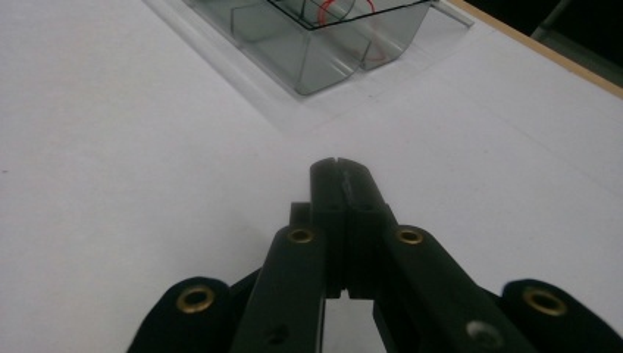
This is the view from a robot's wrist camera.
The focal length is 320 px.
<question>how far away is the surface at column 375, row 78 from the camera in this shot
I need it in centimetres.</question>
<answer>22.2 cm</answer>
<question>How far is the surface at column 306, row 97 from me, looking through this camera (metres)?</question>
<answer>0.191 m</answer>
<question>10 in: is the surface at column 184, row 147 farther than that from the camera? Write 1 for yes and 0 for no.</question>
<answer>0</answer>
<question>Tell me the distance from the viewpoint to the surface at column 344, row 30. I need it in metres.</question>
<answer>0.170 m</answer>
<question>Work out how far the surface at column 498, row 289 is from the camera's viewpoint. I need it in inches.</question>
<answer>5.4 in</answer>
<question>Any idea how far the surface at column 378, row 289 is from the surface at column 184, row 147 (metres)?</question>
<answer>0.112 m</answer>
